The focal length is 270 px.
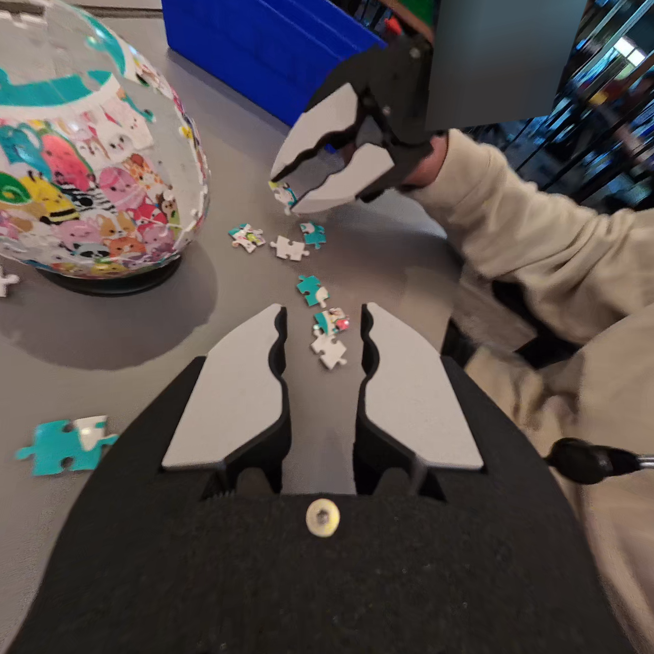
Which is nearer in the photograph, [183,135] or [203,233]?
[183,135]

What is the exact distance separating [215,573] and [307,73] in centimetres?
46.5

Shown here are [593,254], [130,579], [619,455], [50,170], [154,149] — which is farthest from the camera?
[593,254]

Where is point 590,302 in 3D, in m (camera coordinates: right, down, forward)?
(0.328, -0.030, 0.342)

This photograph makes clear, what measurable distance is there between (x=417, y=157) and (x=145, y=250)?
0.698 feet

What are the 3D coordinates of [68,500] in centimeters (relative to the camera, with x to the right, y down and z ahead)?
(-13.0, 8.7, 13.8)

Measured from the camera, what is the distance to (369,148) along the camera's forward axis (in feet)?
0.734

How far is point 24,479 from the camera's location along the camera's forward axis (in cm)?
13.5

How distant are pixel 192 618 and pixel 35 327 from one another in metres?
0.208

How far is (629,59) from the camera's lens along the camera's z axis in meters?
3.184

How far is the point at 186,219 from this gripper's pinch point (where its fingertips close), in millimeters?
98

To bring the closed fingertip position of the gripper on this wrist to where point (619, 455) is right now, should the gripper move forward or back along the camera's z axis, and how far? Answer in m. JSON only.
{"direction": "forward", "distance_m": 0.075}

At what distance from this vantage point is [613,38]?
336.5 cm

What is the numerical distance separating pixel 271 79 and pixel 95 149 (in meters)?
0.357

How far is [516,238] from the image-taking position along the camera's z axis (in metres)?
0.331

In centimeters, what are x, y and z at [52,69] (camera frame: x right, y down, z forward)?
(-10.4, -9.8, 10.4)

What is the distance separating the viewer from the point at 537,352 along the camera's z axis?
46.3 centimetres

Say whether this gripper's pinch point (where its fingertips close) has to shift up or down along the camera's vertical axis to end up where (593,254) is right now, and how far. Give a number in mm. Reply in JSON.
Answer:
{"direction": "up", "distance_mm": 77}

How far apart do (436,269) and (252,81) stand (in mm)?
357

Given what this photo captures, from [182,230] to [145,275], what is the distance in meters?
0.068

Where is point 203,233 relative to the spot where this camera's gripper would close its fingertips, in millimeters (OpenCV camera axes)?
(-112, -76, 108)

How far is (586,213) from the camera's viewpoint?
1.100ft

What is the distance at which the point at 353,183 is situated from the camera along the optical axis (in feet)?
0.751

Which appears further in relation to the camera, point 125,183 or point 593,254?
point 593,254

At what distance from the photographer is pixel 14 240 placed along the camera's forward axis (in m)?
0.121

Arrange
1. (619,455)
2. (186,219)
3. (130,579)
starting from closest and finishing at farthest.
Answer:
1. (130,579)
2. (186,219)
3. (619,455)

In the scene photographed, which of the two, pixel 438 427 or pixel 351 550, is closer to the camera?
pixel 351 550
